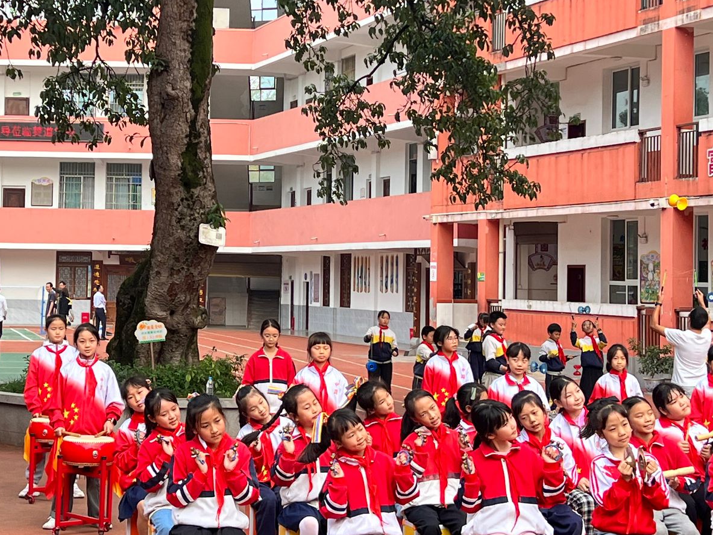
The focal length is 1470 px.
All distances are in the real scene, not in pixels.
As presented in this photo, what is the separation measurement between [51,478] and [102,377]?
3.70ft

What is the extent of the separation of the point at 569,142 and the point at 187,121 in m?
14.8

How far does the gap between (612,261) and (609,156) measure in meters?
3.65

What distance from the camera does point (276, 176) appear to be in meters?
54.0

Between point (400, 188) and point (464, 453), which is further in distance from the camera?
point (400, 188)

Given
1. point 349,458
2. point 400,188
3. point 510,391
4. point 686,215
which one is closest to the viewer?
point 349,458

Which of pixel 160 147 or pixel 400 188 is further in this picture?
pixel 400 188

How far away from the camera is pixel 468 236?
125ft

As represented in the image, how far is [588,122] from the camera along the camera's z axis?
3166 cm

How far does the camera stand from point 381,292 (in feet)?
146

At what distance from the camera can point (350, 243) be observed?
43.2 metres

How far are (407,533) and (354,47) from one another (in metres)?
36.0

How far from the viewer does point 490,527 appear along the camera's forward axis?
8388 mm

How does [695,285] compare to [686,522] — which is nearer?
[686,522]

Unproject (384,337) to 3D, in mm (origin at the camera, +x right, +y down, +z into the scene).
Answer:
(367, 918, 19640)

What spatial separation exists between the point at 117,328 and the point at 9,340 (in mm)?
26089

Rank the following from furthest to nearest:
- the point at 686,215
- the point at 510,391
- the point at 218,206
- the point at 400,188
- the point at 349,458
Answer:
the point at 400,188, the point at 686,215, the point at 218,206, the point at 510,391, the point at 349,458

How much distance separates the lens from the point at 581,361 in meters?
19.1

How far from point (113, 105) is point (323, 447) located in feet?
74.6

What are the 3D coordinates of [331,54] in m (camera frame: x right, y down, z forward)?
(-0.77, -6.68, 46.06)

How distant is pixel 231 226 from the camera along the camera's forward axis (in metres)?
52.7

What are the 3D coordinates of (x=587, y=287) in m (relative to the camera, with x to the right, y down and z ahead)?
(4.95, 0.42, 32.28)

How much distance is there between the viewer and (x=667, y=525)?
9382 mm
